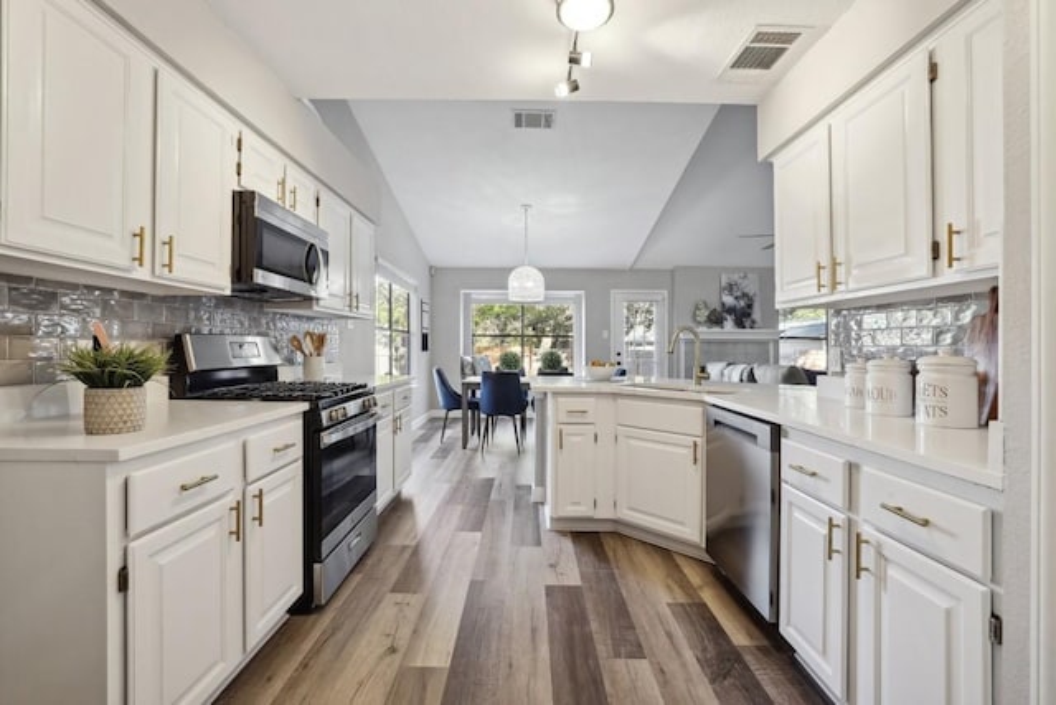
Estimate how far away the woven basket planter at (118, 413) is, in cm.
121.3
